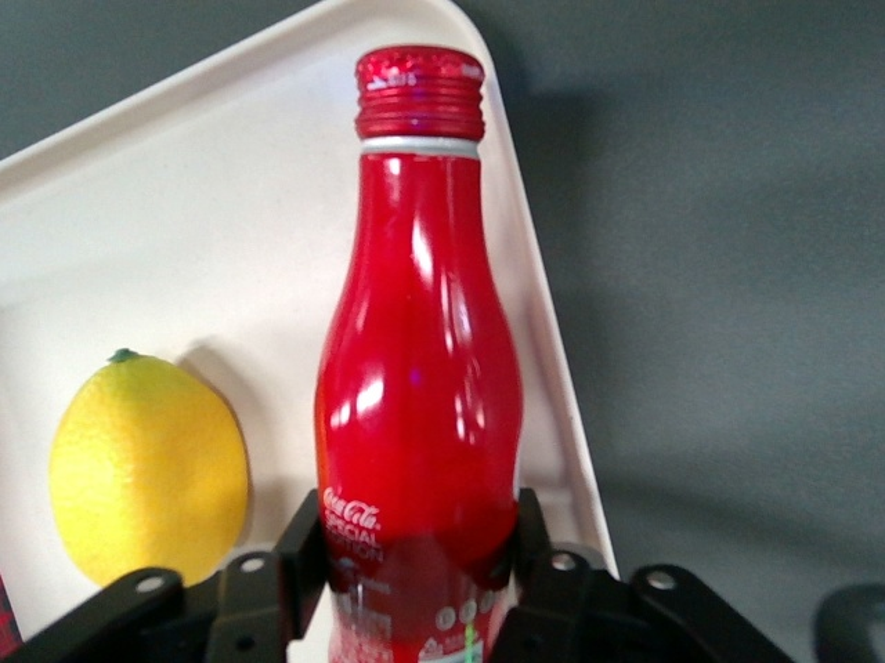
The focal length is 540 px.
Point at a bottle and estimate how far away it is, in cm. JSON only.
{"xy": [419, 387], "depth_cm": 10.6}
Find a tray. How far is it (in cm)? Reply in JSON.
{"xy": [176, 228], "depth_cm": 19.6}
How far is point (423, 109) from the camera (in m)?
0.102
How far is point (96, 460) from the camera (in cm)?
15.8
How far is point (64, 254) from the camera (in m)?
0.213
